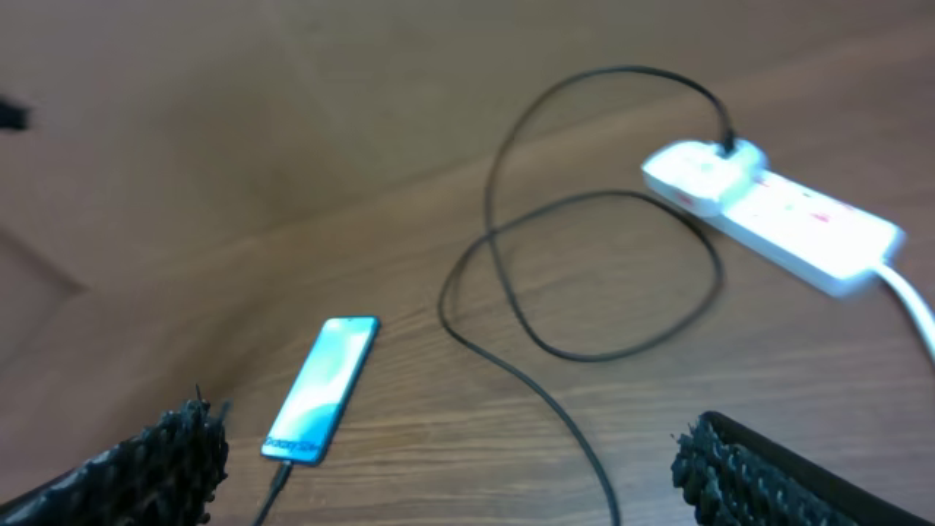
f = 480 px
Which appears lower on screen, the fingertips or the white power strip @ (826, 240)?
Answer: the fingertips
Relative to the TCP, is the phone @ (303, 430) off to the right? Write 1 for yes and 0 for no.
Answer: 0
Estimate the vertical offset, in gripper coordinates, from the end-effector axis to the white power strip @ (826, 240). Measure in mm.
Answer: down: 56
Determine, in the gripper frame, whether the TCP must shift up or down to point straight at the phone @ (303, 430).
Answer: down
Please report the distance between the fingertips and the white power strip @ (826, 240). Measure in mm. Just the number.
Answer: 360
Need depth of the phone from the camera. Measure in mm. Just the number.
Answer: 441
